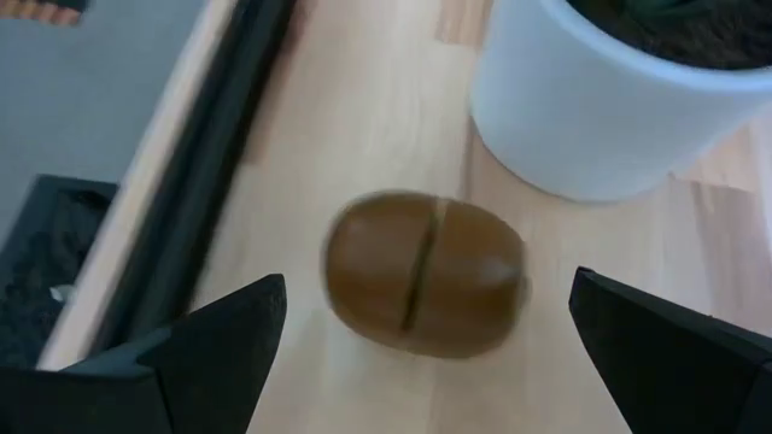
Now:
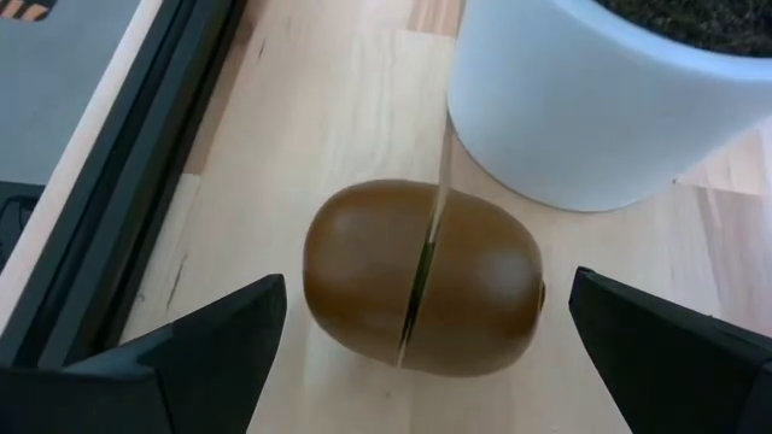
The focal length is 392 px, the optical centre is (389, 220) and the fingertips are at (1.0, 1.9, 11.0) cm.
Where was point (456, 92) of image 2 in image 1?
[478, 98]
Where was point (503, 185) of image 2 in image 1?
[518, 177]
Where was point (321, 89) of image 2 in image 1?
[360, 92]
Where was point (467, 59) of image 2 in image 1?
[489, 69]
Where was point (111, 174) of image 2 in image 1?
[183, 171]
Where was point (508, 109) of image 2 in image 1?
[524, 112]
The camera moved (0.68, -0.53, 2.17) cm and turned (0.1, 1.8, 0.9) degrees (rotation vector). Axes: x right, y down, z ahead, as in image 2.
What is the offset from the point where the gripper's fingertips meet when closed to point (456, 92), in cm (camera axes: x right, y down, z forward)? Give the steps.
Match in image 1: (478, 98)
Lens distortion: small
Corrected for the turn = (478, 98) rotated by (-0.1, -1.8, -0.9) degrees = (463, 98)
Shift in x = 463 - 456 = 7 px, too small to triangulate
Estimated depth ≈ 14.7 cm
Right of the camera = (x - centre x) * depth / focal length = (456 - 389) * 14.7 / 392 = 2.5 cm
Down from the camera = (y - centre y) * depth / focal length = (92 - 220) * 14.7 / 392 = -4.8 cm
From the fingertips = (right, down, depth) - fingertips = (2.5, -4.8, 14.7) - (1.0, 1.9, 11.0) = (1.5, -6.7, 3.7) cm
Between the fingers? no
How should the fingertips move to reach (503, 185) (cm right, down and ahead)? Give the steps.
Match in image 1: (518, 177)
Lens distortion: small
Corrected for the turn = (518, 177) rotated by (-0.1, -1.8, -0.9) degrees = (504, 176)
Shift in y = 176 - 185 = -9 px, too small to triangulate
Estimated depth ≈ 14.7 cm
Right of the camera = (x - centre x) * depth / focal length = (503 - 389) * 14.7 / 392 = 4.3 cm
Down from the camera = (y - centre y) * depth / focal length = (185 - 220) * 14.7 / 392 = -1.3 cm
From the fingertips = (right, down, depth) - fingertips = (4.3, -1.3, 14.7) - (1.0, 1.9, 11.0) = (3.3, -3.2, 3.7) cm
Between the fingers? no
